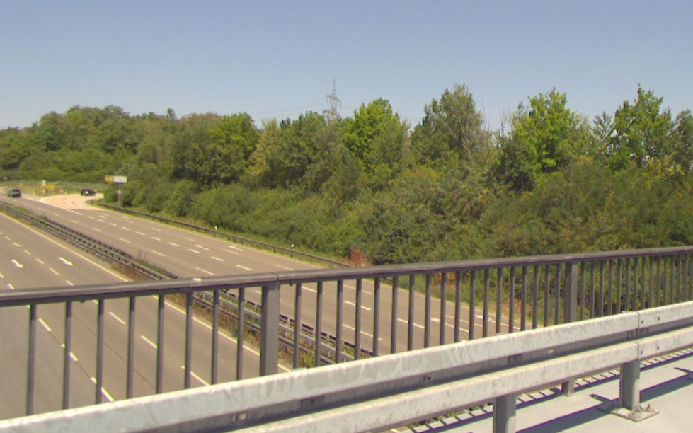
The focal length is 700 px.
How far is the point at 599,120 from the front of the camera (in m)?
62.6

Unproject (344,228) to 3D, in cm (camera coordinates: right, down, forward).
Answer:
(-7, 120, 7133)

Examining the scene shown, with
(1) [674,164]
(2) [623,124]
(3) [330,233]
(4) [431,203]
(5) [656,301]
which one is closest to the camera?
(5) [656,301]

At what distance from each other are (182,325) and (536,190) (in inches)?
1301

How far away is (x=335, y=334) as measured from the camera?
3747cm

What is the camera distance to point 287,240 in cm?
7940

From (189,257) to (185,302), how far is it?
23.5m

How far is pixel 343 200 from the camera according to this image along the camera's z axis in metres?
78.8

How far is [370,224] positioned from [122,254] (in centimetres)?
2263

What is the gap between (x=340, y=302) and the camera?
46.2 m

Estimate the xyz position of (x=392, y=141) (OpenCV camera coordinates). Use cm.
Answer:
(513, -799, 7688)

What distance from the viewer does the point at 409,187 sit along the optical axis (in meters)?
68.4

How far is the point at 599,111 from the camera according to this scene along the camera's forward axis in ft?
204

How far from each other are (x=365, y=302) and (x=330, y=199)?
31.1 m

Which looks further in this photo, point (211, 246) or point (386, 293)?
point (211, 246)

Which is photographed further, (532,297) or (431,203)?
(431,203)

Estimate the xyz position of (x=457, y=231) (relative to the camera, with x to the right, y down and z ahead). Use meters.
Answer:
(9.53, 1.26, 59.27)

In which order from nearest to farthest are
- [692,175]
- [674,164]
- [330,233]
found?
1. [692,175]
2. [674,164]
3. [330,233]

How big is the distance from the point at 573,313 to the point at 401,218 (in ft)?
71.1

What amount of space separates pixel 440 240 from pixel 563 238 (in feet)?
38.5

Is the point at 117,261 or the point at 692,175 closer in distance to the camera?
the point at 692,175

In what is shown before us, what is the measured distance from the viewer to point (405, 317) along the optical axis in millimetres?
41838

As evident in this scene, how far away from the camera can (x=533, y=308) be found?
149ft
